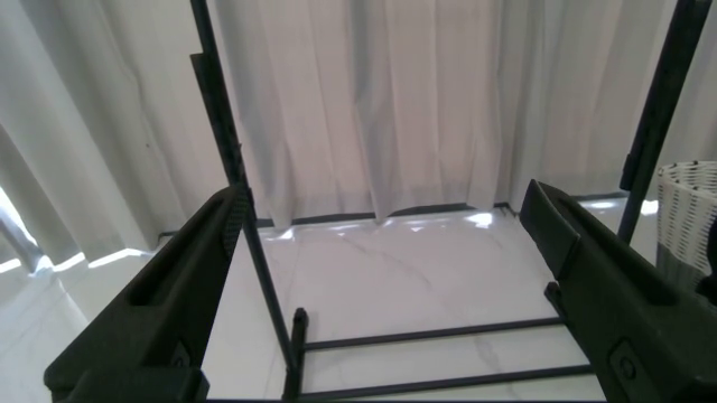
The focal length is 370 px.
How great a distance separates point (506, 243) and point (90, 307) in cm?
140.2

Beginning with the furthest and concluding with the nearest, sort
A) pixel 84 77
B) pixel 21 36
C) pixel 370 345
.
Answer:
pixel 84 77
pixel 21 36
pixel 370 345

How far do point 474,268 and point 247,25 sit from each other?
1067mm

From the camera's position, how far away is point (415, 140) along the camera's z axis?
4.474 feet

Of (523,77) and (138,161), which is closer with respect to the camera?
(523,77)

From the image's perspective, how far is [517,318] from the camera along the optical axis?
969mm

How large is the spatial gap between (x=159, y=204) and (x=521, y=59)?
142.3 centimetres

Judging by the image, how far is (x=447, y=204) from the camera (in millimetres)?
1447

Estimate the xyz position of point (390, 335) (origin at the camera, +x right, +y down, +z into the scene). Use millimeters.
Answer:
(91, 348, 958)

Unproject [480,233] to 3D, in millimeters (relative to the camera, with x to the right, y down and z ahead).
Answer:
(451, 108, 1317)

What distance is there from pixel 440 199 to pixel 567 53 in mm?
651

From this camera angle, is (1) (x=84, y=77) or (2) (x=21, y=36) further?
(1) (x=84, y=77)

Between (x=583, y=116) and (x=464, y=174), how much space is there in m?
0.45

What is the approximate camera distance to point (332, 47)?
46.95 inches

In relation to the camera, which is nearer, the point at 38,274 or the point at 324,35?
the point at 324,35

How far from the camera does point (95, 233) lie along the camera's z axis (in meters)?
1.38

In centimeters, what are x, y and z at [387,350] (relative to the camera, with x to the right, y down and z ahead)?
(7.9, 37.5, 92.1)

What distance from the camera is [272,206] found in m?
1.40

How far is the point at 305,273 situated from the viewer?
1.22 m

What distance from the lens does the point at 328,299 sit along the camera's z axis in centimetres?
110.6

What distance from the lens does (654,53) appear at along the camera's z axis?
3.811 feet

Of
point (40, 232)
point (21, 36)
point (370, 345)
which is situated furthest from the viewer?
point (40, 232)

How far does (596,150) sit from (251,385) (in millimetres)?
1396
